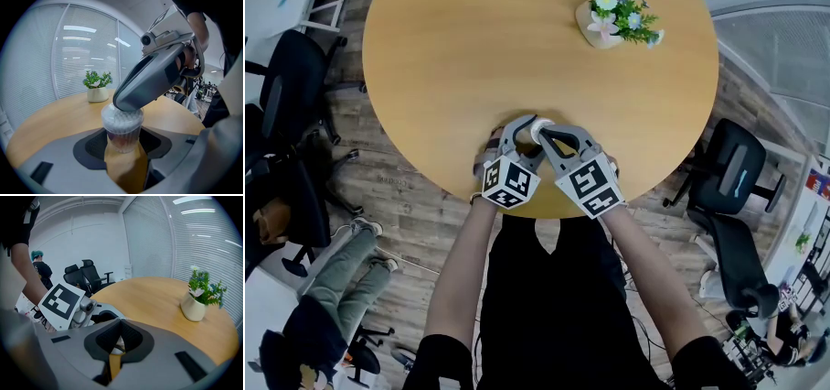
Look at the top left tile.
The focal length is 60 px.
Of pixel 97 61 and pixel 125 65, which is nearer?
pixel 97 61

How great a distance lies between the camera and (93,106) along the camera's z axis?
0.837 feet

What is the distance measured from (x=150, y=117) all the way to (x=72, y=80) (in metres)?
0.901

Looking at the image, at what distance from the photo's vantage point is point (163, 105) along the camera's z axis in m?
0.228

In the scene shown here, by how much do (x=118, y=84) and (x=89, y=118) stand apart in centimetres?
105.1

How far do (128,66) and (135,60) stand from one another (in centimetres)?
38.3

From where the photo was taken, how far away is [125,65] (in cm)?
118.9

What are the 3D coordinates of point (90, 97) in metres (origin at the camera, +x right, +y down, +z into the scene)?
(-0.180, 0.000, 0.298)

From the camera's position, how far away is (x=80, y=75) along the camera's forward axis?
65.3 cm

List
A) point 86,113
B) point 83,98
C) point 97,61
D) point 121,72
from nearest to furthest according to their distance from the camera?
point 86,113, point 83,98, point 97,61, point 121,72

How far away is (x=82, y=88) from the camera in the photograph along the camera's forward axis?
713mm

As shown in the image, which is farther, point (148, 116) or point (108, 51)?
point (108, 51)

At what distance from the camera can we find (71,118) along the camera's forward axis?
159mm

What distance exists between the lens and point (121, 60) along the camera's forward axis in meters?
1.072

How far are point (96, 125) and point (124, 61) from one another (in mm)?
1328

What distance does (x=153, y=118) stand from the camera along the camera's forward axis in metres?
0.156

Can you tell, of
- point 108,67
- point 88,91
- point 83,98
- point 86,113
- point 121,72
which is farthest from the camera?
point 121,72

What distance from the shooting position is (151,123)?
13.8 cm

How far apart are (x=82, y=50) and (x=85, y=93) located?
608mm

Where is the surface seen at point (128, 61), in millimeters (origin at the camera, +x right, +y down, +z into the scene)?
(137, -848, 1217)

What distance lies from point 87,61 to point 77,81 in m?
0.329

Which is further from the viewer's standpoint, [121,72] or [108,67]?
[121,72]

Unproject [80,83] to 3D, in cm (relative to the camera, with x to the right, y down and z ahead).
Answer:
(-57.5, -19.6, 68.1)
